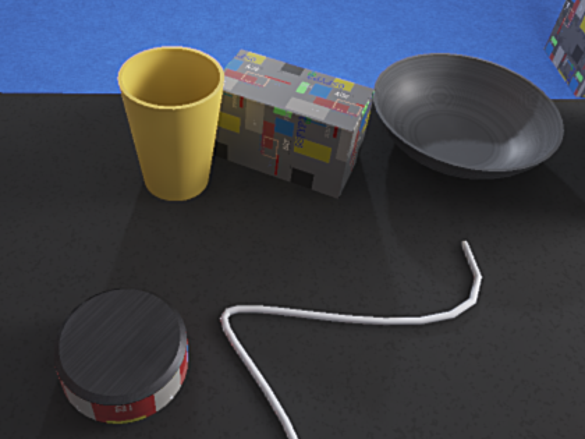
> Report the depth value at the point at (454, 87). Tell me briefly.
In camera coordinates, the point at (454, 87) has a depth of 64.4 cm.
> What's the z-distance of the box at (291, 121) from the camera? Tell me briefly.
The box at (291, 121) lies at roughly 50.3 cm from the camera.
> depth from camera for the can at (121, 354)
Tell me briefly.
Measured from the camera, the can at (121, 354) is 38.8 cm away.
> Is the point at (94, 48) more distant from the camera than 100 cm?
yes
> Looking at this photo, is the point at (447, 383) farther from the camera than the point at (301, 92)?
no
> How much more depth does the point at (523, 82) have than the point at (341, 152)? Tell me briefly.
Relative to the point at (341, 152), the point at (523, 82) is further back by 11.2 cm.
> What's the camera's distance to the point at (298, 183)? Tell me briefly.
The z-distance from the camera to the point at (298, 183) is 55.0 cm.
